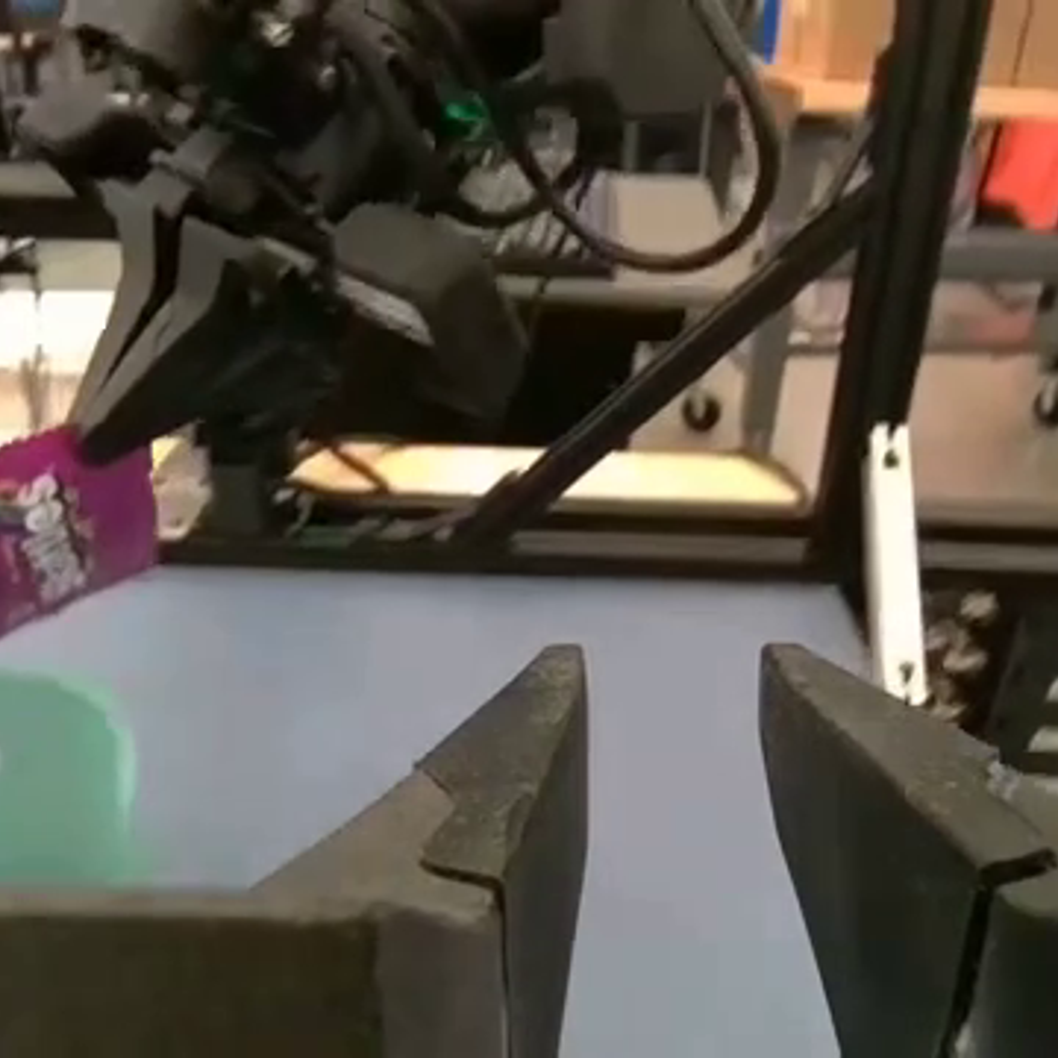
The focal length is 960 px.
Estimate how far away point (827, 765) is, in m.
0.086
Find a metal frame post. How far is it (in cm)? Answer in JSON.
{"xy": [900, 354], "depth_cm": 51.8}
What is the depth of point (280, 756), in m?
0.443
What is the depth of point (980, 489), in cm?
251.8
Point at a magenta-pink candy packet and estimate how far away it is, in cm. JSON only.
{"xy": [27, 545], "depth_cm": 27.6}
